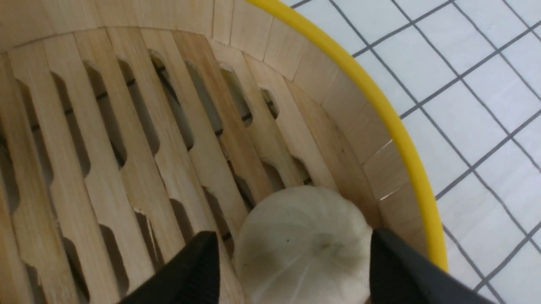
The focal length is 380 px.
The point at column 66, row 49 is 0.027 meters above the work surface.
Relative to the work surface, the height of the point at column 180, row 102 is 0.025 meters.
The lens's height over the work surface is 0.196 meters.
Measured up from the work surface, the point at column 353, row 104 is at 0.054 meters.
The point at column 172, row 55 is 0.026 meters above the work surface.
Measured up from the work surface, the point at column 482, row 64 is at 0.000 meters.
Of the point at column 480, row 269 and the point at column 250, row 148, the point at column 250, row 148 is higher.
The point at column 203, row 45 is 0.028 meters above the work surface.
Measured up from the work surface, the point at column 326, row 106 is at 0.038 meters.
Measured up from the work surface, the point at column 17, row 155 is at 0.026 meters.
